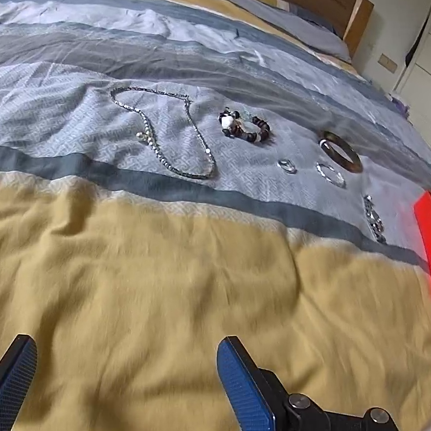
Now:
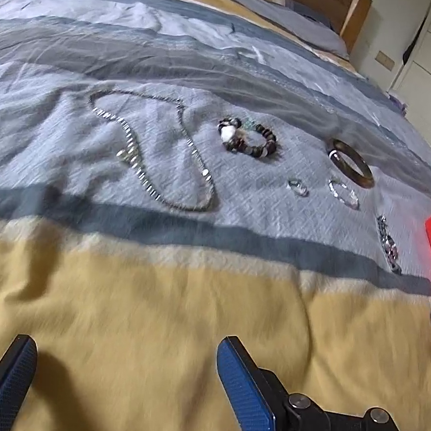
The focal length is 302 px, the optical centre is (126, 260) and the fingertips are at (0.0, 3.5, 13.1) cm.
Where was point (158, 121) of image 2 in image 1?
[168, 112]
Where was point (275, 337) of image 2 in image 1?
[266, 272]
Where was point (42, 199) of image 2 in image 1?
[78, 164]
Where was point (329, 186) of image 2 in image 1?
[317, 167]
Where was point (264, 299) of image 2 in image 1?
[255, 242]
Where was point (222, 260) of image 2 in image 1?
[220, 213]
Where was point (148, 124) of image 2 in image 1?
[160, 114]
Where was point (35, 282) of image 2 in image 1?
[75, 221]
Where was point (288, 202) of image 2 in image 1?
[277, 176]
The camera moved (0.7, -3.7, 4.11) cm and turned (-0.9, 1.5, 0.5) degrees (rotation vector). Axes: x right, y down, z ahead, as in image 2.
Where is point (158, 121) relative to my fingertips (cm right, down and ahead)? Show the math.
In image 1: (168, 112)
Lens distortion: too large to triangulate
Estimated depth ≈ 22.9 cm
Right of the camera ≈ 2.6 cm
Down from the camera ≈ -11.5 cm
From the fingertips = (right, down, depth) - fingertips = (2.6, -11.5, 22.9) - (0.0, 3.5, 13.1) = (2.6, -15.0, 9.8) cm
Would closing now pinch that exact spot? no
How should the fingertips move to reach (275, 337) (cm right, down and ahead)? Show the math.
In image 1: (266, 272)
Lens distortion: too large to triangulate
Estimated depth ≈ 14.2 cm
Right of the camera ≈ 7.8 cm
Down from the camera ≈ 4.0 cm
From the fingertips = (right, down, depth) - fingertips = (7.8, 4.0, 14.2) - (0.0, 3.5, 13.1) = (7.8, 0.5, 1.1) cm
Would closing now pinch that exact spot? no
